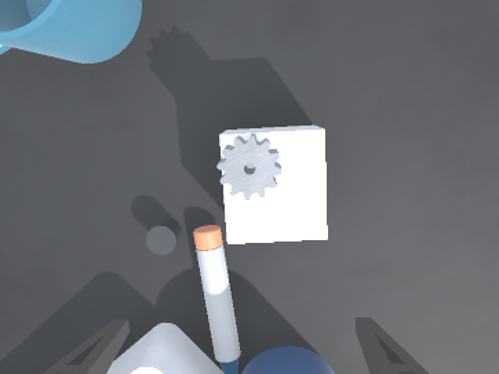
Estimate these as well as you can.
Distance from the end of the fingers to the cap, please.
16.2cm
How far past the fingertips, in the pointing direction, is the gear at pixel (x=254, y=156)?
9.6cm
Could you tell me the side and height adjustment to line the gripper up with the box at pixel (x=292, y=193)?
2.2cm to the right; 1.8cm up
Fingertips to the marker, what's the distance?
16.8cm
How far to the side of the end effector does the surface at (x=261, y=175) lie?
0.4cm to the right
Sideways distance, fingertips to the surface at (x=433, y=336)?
13.0cm to the right
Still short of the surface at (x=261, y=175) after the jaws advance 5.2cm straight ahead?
yep
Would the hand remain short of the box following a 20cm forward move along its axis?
nope
